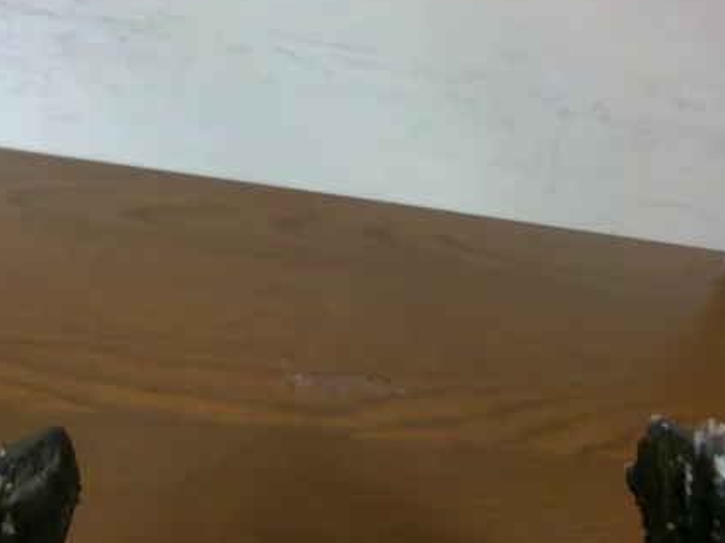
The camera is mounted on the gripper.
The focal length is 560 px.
- What's the range from the camera to the pale wall @ [314, 60]?
- I'd say 54.0 cm.
- Please compare pixel [401, 57] and pixel [422, 304] and say which is nearer to the camera.
- It looks like pixel [422, 304] is nearer.
- Nearer to camera: pixel [636, 386], or pixel [439, 513]?
- Pixel [439, 513] sits closer.
- Now find how far pixel [422, 304] is from pixel [439, 513].
- I'd say 19.6 cm.
- From the pale wall @ [314, 60], how far is pixel [504, 370]?
- About 34.3 cm.
- Could you estimate how far pixel [696, 211] is from the camera?
- It's roughly 65.3 cm from the lens.
- Looking at this photo, is pixel [506, 108] farther from the camera than pixel [504, 370]? Write 1 for yes and 0 for no.
- 1
